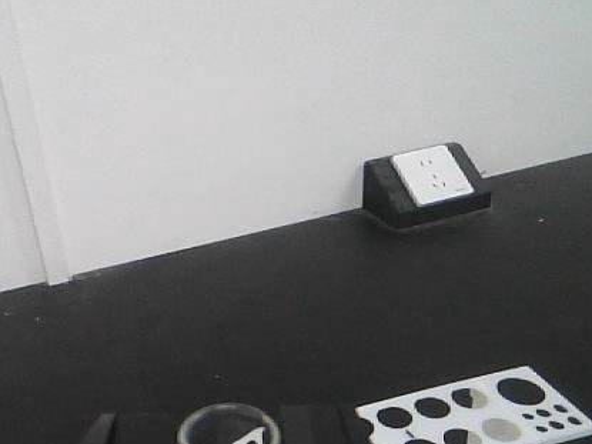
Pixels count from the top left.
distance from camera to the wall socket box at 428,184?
~0.931 metres.
